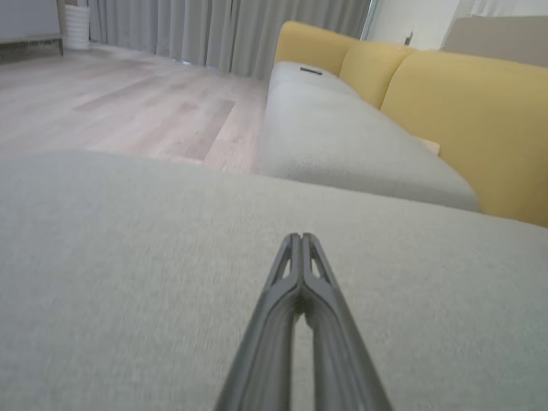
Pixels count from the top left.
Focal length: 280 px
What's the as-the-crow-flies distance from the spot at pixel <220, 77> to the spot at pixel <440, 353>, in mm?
3266 millimeters

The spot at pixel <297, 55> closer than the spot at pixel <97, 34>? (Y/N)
Y

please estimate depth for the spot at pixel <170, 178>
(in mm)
380 millimeters

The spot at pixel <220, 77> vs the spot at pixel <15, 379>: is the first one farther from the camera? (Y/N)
Y

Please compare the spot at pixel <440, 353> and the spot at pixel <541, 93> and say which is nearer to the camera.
The spot at pixel <440, 353>

